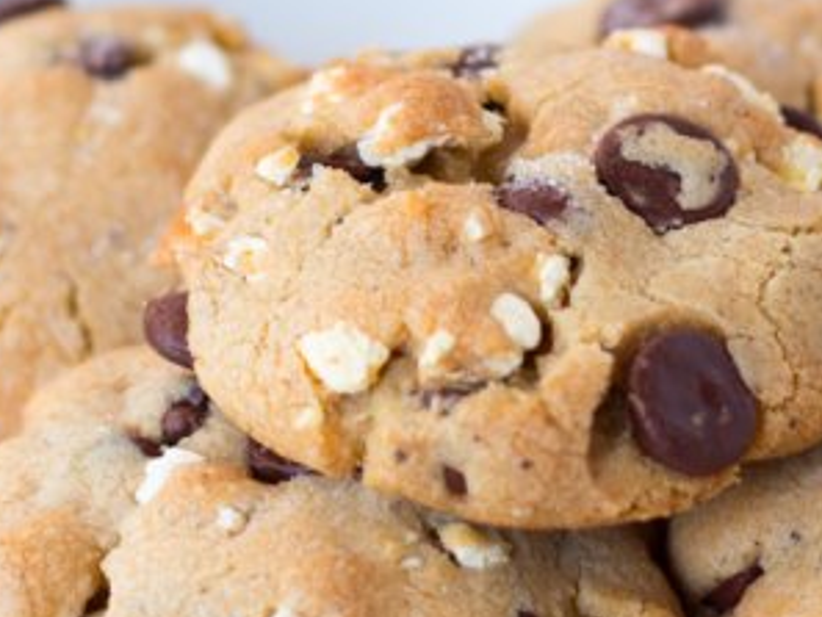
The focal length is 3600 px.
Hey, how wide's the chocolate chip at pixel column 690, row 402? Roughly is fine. 10 mm
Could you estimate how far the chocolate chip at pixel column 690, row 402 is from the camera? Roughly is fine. 302 mm
